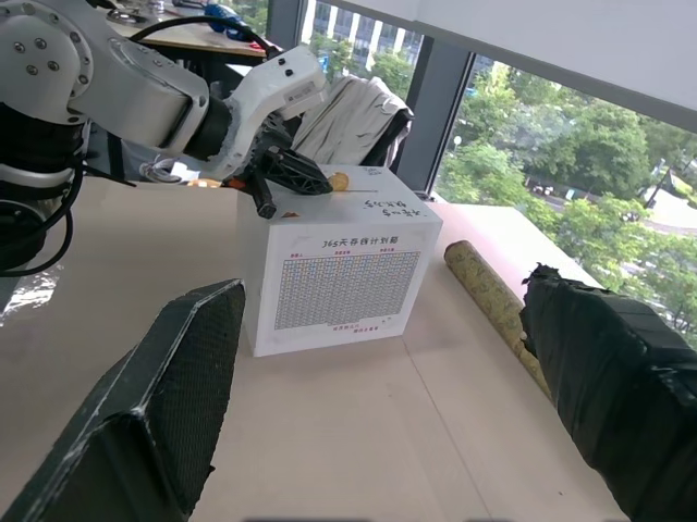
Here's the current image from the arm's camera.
How far is the spot at x=321, y=339 from the spot at x=194, y=356?
(A) 113.1 cm
(B) 33.1 cm
(C) 61.2 cm
(D) 17.9 cm
Answer: (B) 33.1 cm
what depth is the spot at x=517, y=495 at
(A) 33.6 cm
(B) 79.9 cm
(C) 51.8 cm
Answer: (A) 33.6 cm
From where this photo was taken, how far away is the spot at x=194, y=356?
(A) 4.9 cm
(B) 10.7 cm
(C) 7.2 cm
(D) 3.3 cm
Answer: (C) 7.2 cm
